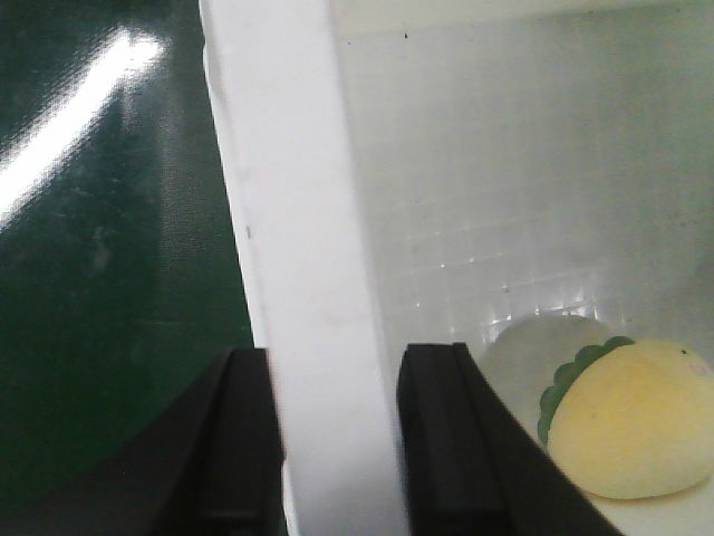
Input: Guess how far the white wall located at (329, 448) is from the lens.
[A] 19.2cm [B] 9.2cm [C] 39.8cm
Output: B
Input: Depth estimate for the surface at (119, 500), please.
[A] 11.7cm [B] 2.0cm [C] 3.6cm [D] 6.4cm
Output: D
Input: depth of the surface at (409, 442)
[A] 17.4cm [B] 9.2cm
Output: B
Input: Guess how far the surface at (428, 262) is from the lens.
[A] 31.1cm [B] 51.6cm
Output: A
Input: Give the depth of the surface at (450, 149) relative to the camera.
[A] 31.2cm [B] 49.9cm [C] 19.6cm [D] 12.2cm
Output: A
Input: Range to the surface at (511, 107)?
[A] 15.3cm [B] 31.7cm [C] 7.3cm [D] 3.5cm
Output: B
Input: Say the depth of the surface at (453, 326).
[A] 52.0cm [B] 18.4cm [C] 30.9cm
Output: C
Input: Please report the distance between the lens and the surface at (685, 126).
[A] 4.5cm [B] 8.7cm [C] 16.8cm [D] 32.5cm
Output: D
